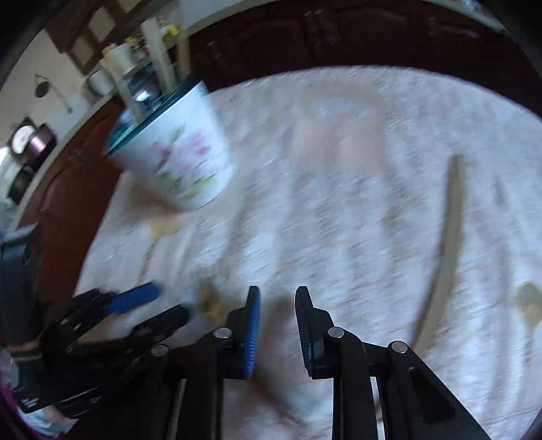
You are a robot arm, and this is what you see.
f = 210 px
Operator: What's the camera depth reading for the surface at column 322, row 181? Say it as you would aloud.
Robot: Fifteen centimetres
Operator: Point to a long wooden stick.
Robot: column 450, row 237
Operator: Range to the surface at column 255, row 415? Say it as you would aloud.
Robot: Nine centimetres
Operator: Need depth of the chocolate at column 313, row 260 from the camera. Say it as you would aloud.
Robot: No chocolate visible
Operator: Say the depth of the pot at column 179, row 156. Say it as you would aloud.
Robot: Thirteen centimetres
